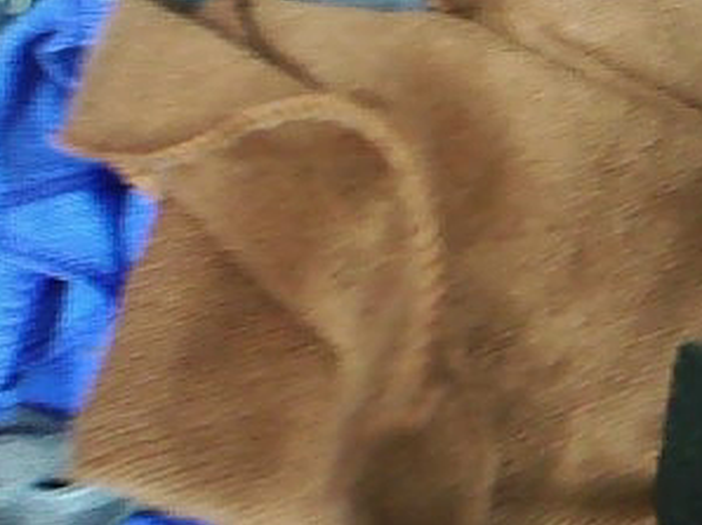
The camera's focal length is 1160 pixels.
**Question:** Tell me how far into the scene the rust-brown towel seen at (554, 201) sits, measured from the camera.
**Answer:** around 19.7 centimeters

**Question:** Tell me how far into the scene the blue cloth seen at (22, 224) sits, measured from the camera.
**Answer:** around 25.4 centimeters

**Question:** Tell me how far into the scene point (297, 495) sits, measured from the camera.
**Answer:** around 18.9 centimeters

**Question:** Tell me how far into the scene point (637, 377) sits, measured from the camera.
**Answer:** around 19.8 centimeters

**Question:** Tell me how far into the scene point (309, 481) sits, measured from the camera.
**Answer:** around 18.8 centimeters

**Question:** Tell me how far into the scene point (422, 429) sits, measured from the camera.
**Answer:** around 17.4 centimeters

